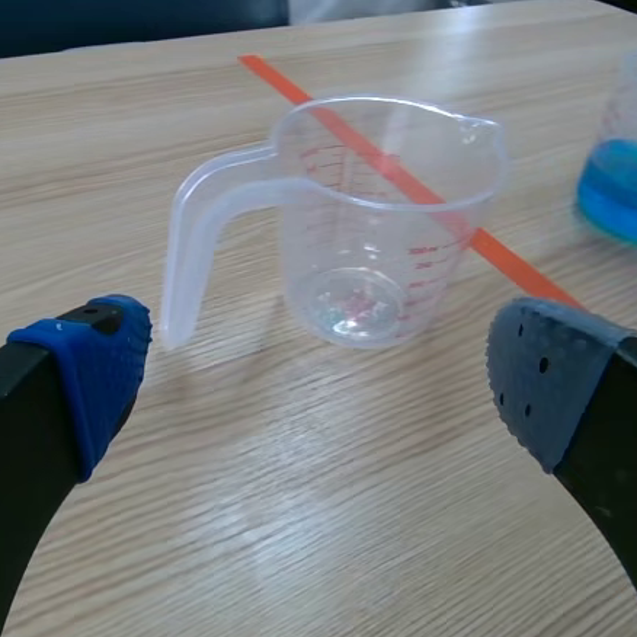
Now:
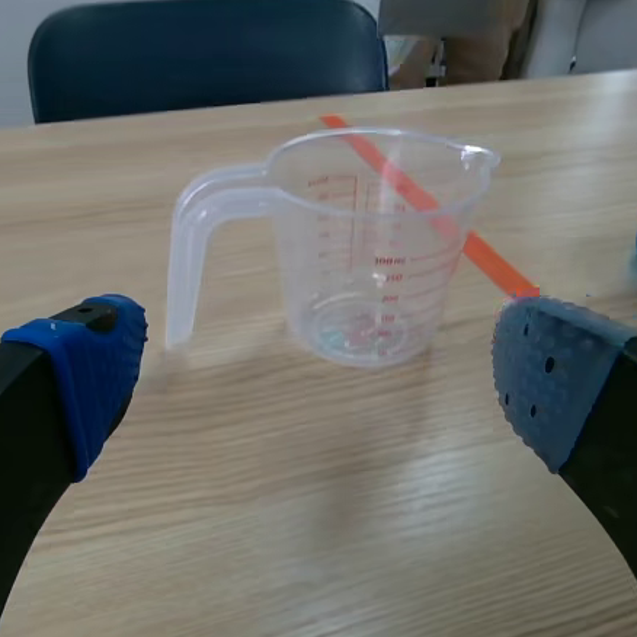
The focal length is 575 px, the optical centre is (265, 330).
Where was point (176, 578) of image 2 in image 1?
[256, 604]
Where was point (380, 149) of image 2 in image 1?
[374, 117]
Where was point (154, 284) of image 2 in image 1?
[119, 272]
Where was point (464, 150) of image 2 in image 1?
[468, 121]
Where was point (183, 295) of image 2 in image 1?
[186, 293]
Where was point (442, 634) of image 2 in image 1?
[516, 609]
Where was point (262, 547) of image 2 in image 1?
[330, 554]
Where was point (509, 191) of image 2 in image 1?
hidden
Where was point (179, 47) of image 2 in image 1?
out of view
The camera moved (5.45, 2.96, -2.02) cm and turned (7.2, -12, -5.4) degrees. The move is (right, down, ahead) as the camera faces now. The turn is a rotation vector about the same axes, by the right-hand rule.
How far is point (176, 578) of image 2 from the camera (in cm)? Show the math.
Match in image 1: (256, 604)
Lens distortion: small
Without the rotation = (256, 604) rotated by (-7.2, 12, 5.4) degrees = (350, 708)
Shift in x = 350 - 176 = 174 px
Pixels from centre = 350 - 265 = 85 px
Depth = (focal length * move right - pixels from centre * move ahead) / shift = (575 * 5.45 - 85 * (-2.02)) / 174 = (3133.75 - (-171.7)) / 174 = 3305.45 / 174 = 19.0 cm
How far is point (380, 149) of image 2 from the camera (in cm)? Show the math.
Match in image 1: (374, 117)
Lens distortion: small
Without the rotation = (374, 117) rotated by (-7.2, 12, 5.4) degrees = (516, 202)
Shift in x = 516 - 380 = 136 px
Pixels from centre = 516 - 265 = 251 px
Depth = (focal length * move right - pixels from centre * move ahead) / shift = (575 * 5.45 - 251 * (-2.02)) / 136 = (3133.75 - (-507.02)) / 136 = 3640.77 / 136 = 26.8 cm
